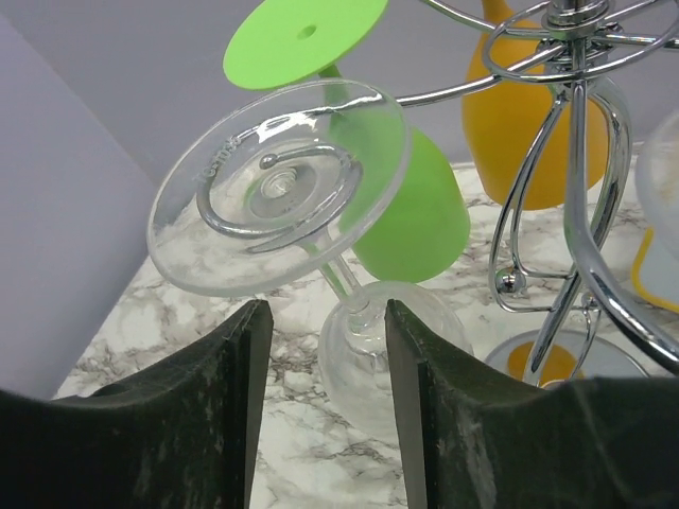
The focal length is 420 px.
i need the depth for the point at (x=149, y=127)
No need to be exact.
Approximately 718 mm
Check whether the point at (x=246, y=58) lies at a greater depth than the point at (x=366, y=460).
No
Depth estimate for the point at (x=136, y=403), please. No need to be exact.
Approximately 62 mm
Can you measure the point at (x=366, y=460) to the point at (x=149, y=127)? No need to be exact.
Approximately 643 mm
